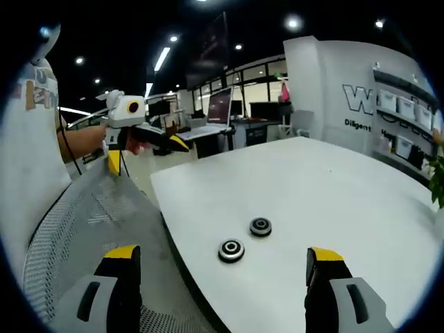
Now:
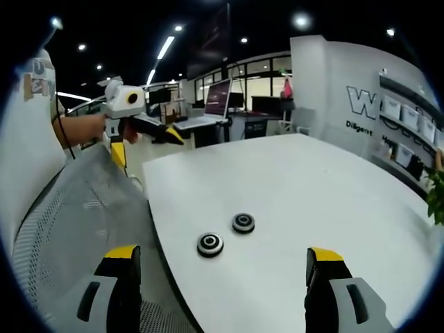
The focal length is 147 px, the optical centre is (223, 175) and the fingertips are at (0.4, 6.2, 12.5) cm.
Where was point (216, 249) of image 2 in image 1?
[237, 255]
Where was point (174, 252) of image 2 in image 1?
[196, 260]
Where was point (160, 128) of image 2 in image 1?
[164, 136]
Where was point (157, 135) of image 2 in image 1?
[160, 145]
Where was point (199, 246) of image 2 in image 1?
[221, 253]
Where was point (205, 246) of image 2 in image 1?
[226, 252]
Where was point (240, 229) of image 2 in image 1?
[258, 233]
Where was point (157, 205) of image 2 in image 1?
[171, 215]
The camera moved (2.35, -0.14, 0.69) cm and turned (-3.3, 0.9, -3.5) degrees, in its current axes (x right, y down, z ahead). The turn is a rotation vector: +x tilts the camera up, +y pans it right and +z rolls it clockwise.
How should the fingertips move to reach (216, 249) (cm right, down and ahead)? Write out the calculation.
In image 1: (237, 255)
Lens distortion: too large to triangulate
Depth by eye ≈ 20.8 cm
Right of the camera ≈ -1.2 cm
Down from the camera ≈ 11.5 cm
Offset = (right, down, depth) − fingertips = (-1.2, 11.5, 20.8) − (0.4, 6.2, 12.5) = (-1.6, 5.3, 8.3) cm
Between the fingers? no
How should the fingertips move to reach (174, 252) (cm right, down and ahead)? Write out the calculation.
In image 1: (196, 260)
Lens distortion: too large to triangulate
Depth by eye ≈ 21.5 cm
Right of the camera ≈ -8.4 cm
Down from the camera ≈ 13.1 cm
Offset = (right, down, depth) − fingertips = (-8.4, 13.1, 21.5) − (0.4, 6.2, 12.5) = (-8.8, 6.9, 9.0) cm
Between the fingers? no
